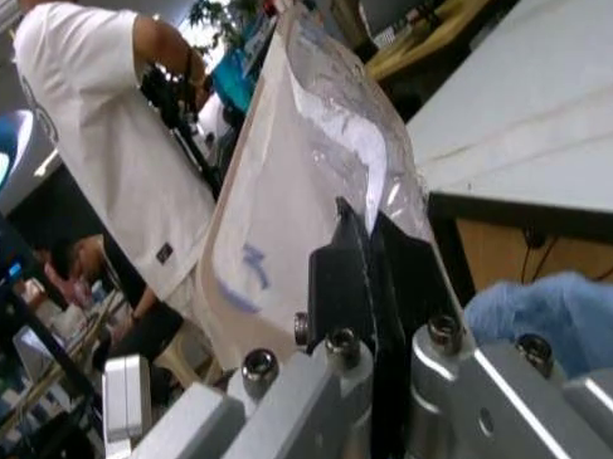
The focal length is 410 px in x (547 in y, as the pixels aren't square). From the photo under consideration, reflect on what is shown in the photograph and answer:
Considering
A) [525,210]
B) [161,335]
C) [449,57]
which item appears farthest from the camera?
[161,335]

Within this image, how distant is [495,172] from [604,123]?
0.116 m

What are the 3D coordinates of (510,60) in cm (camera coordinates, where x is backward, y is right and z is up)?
(-69.0, 35.2, 21.9)

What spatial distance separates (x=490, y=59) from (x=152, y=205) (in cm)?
93.2

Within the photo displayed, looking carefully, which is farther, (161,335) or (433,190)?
(161,335)

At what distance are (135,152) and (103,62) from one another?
0.210m

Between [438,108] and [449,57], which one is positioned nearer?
[438,108]

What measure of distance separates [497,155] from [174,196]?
949 mm

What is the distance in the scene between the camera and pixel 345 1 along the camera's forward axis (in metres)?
3.141

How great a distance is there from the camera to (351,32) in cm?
306.8

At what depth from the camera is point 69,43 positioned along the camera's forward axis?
102.5cm

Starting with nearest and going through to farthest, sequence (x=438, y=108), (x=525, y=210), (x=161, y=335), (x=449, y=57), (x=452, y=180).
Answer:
(x=525, y=210), (x=452, y=180), (x=438, y=108), (x=449, y=57), (x=161, y=335)

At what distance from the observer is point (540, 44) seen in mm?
643

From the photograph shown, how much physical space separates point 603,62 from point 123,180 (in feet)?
3.709

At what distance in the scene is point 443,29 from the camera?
1.468 meters

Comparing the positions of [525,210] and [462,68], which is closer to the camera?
[525,210]

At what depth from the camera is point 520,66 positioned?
64.2 cm

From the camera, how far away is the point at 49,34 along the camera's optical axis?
102.2 cm

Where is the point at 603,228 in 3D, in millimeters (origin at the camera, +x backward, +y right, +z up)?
(-341, 256, 1)

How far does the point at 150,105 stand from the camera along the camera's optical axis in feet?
4.005

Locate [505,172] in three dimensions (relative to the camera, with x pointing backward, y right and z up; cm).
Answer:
(-46.5, 23.1, 5.0)

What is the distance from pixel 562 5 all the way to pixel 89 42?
104.2cm

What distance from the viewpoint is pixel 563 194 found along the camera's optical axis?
1.211 feet
